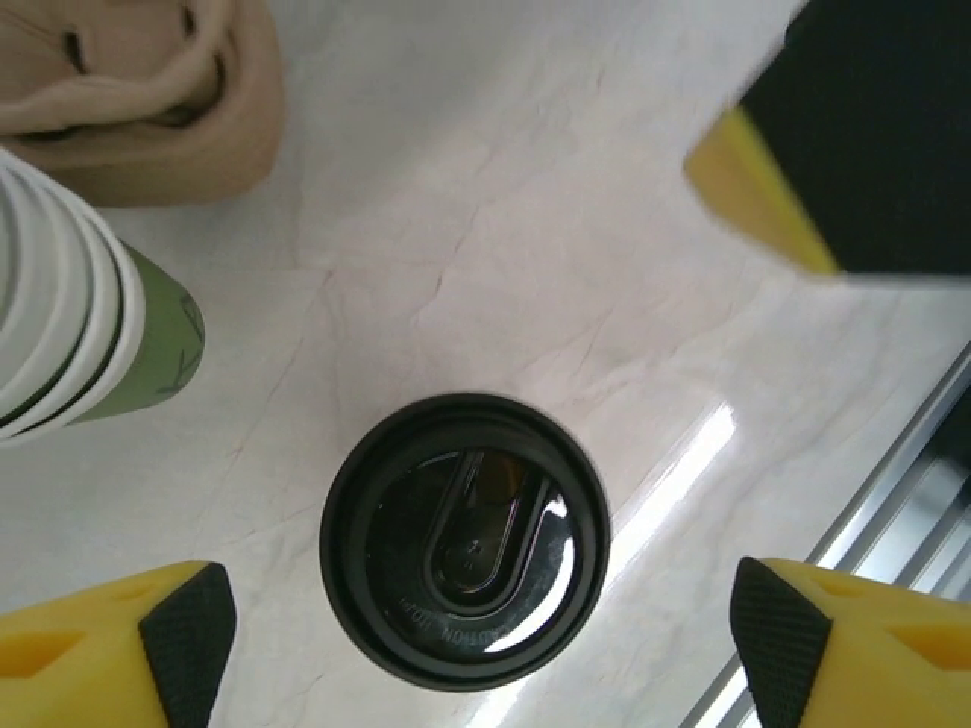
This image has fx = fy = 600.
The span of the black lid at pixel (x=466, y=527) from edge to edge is 3.4 in.
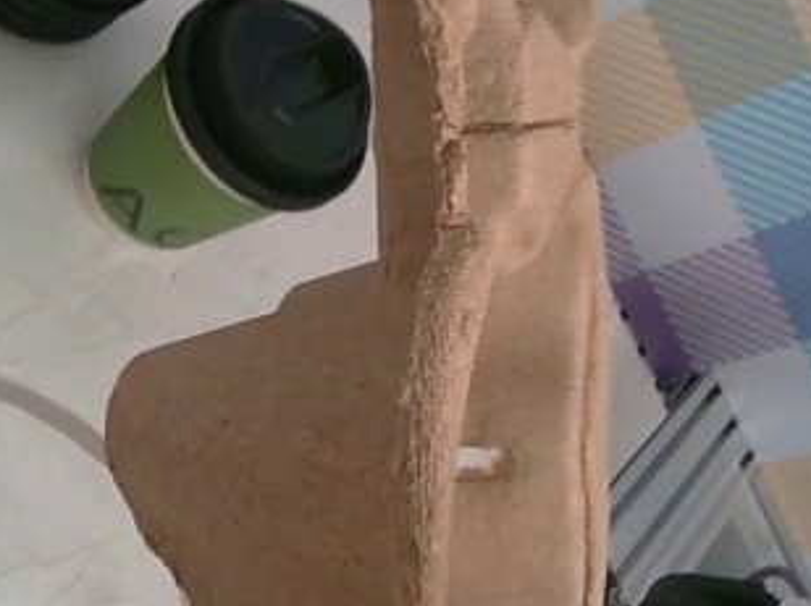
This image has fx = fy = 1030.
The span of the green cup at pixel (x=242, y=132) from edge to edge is 3.1 in.
